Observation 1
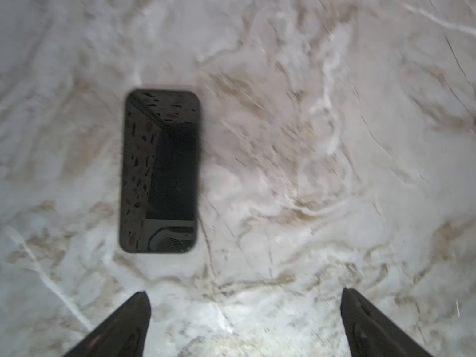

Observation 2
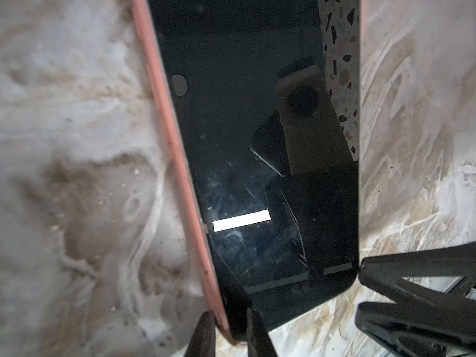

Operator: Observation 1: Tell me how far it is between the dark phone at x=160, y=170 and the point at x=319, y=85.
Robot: 19.0 cm
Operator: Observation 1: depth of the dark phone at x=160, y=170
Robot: 21.2 cm
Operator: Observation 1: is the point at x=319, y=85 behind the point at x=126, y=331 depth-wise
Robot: yes
